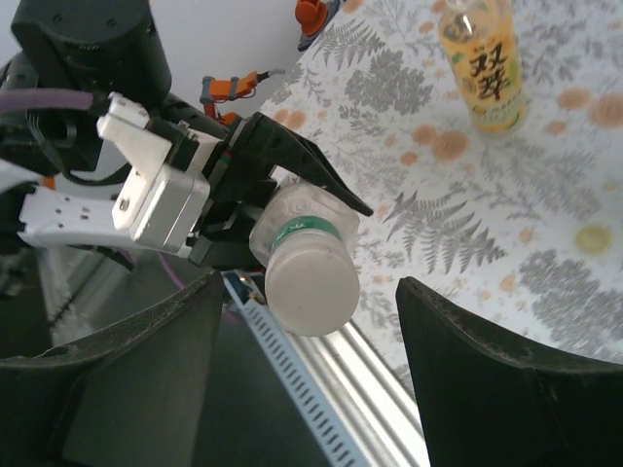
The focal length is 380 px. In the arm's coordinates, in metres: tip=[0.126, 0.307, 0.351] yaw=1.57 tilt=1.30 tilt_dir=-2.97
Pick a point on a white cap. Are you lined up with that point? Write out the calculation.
White cap: at (310, 284)
Spot straight below the gripper: (318, 284)
Gap right in the image ≈ -0.004 m
Gap up in the image ≈ 0.001 m
Image right, in the arm's axes = (cos(yaw), sin(yaw)) = (cos(1.57), sin(1.57)) = (0.001, 1.000)
Image up, in the arm's axes = (-sin(yaw), cos(yaw)) = (-1.000, 0.001)
Move = gap right × image right + gap up × image up = -0.004 × (0.001, 1.000) + 0.001 × (-1.000, 0.001) = (-0.001, -0.004) m
Goal = tip + move = (0.126, 0.307) + (-0.001, -0.004) = (0.125, 0.303) m
Distance to move = √((-0.001)² + (-0.004)²) = 0.004 m
Lined up (within 0.02 m)? 0.004 < 0.02, so yes
